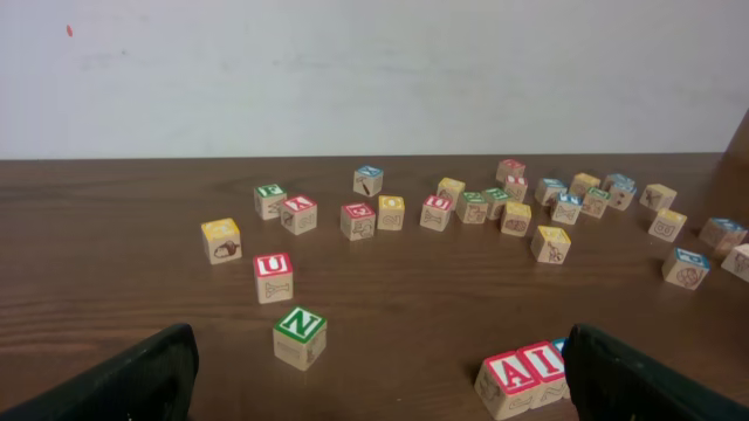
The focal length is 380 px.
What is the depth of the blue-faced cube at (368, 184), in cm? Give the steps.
Physical span ≈ 4.1 cm
Opposite edges: (368, 165), (368, 195)
Span in the image = 195 - 165 = 30 px
Depth = focal length × physical span / span in the image = 380 × 4.1 / 30 = 51.9 cm
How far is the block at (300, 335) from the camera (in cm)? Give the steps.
Physical span ≈ 4.0 cm
Opposite edges: (287, 362), (312, 312)
Span in the image = √((312 - 287)² + (362 - 312)²) = 56 px
Depth = focal length × physical span / span in the image = 380 × 4.0 / 56 = 27.1 cm
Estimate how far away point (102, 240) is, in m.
0.386
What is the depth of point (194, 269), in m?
0.361
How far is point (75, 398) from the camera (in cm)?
6.2
